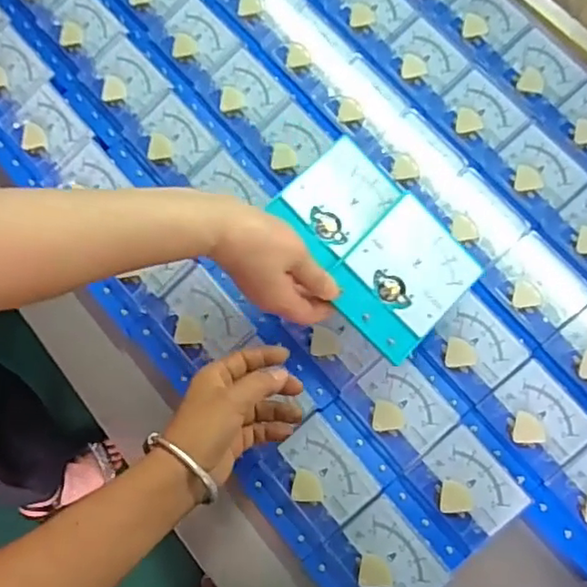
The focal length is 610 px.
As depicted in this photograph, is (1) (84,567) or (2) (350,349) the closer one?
(1) (84,567)

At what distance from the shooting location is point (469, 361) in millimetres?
562

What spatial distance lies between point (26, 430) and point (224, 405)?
0.614m

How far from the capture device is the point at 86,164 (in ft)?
2.090

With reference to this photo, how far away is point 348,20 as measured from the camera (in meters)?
0.730

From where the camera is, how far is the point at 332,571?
50.6cm

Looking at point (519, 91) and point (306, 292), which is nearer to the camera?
point (306, 292)

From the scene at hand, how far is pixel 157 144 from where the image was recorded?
65.4 cm

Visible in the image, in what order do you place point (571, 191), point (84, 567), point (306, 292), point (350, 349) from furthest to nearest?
point (571, 191) > point (350, 349) > point (306, 292) > point (84, 567)

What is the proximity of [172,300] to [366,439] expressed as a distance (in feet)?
0.732

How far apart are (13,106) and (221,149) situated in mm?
229

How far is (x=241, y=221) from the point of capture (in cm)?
44.6

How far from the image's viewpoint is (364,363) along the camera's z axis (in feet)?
1.845

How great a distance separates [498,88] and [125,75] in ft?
1.323

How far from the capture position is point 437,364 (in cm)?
57.7

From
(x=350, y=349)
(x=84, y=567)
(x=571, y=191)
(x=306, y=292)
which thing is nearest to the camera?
(x=84, y=567)

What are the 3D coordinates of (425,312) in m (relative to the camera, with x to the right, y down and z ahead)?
(0.112, 0.019, 0.515)

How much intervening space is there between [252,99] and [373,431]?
375mm

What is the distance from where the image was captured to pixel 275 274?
18.17 inches

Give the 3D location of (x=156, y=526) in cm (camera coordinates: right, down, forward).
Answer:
(-8.8, 15.0, 38.1)

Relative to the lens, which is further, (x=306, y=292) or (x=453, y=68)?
(x=453, y=68)

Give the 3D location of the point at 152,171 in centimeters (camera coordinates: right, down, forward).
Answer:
(-14.6, -12.2, 65.0)

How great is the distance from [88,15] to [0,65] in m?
0.110
